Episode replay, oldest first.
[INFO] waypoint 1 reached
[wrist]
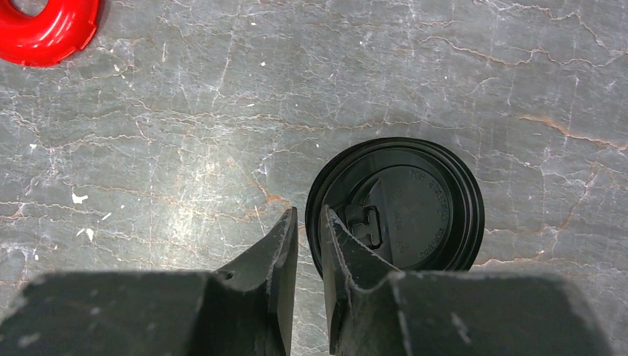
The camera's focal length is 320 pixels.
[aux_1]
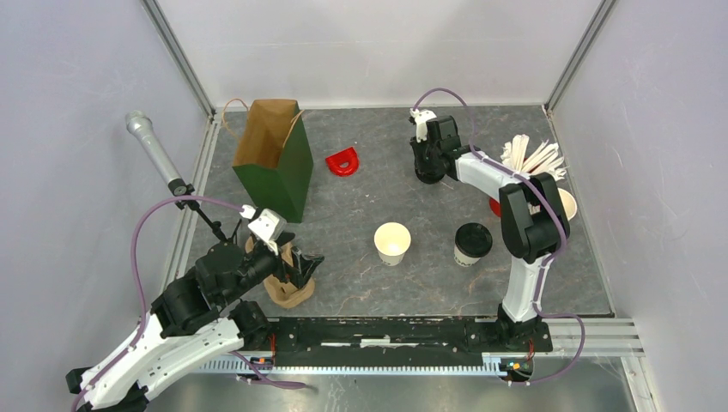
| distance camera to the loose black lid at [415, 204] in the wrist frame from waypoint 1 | 0.182 m |
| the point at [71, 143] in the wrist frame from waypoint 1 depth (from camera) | 0.214 m |
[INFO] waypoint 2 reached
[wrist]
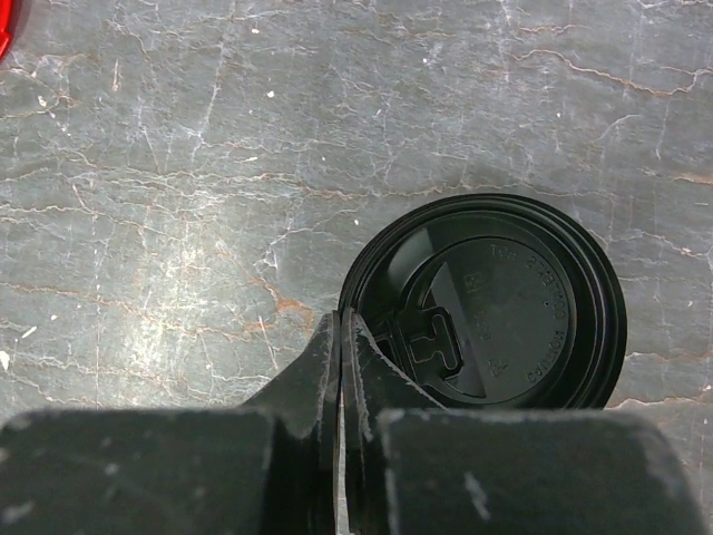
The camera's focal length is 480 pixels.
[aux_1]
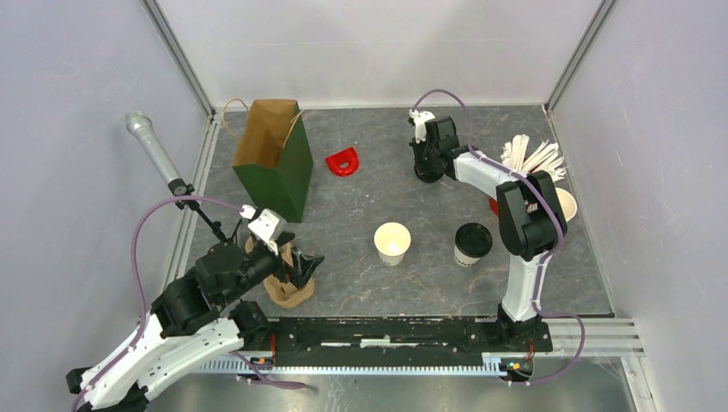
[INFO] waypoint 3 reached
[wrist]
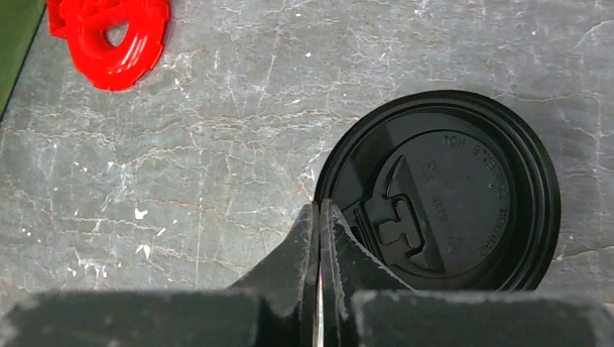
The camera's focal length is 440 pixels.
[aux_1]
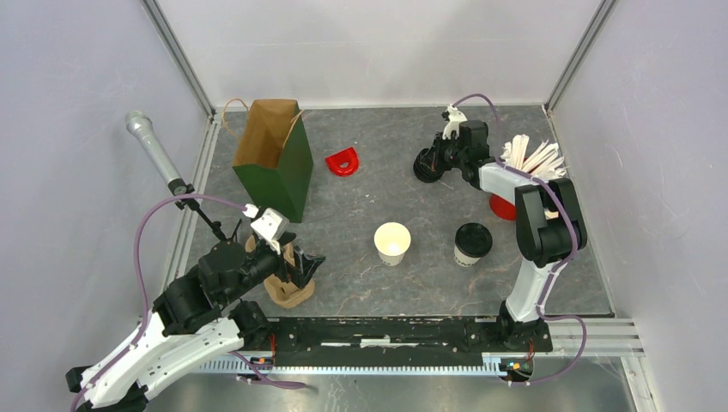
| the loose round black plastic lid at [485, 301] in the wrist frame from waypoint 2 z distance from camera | 0.170 m |
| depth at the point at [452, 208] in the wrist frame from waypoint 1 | 0.183 m |
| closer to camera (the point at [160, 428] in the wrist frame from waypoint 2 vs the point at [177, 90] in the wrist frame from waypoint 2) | The point at [160, 428] in the wrist frame from waypoint 2 |
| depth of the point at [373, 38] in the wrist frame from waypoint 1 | 0.203 m |
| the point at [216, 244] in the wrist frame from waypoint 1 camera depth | 0.216 m |
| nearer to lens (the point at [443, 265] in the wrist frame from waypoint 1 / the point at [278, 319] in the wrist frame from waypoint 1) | The point at [278, 319] in the wrist frame from waypoint 1 |
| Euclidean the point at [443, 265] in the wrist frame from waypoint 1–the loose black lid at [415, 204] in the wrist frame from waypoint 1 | 0.038 m |
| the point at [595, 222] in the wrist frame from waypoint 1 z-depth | 0.207 m |
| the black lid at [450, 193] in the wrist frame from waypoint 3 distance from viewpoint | 0.163 m |
